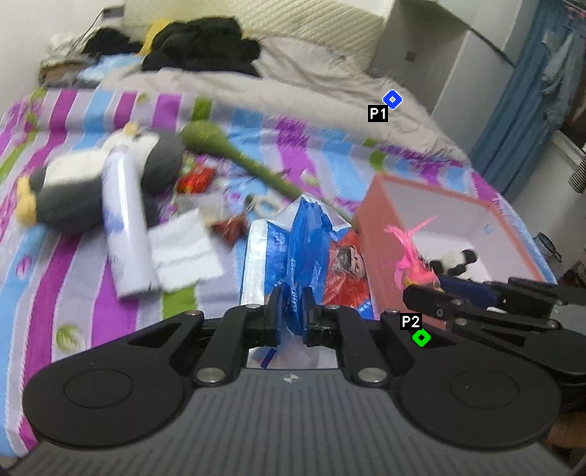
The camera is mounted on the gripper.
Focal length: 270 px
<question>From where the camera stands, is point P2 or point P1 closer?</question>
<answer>Point P2</answer>
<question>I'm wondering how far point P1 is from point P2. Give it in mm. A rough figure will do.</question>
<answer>1270 mm</answer>
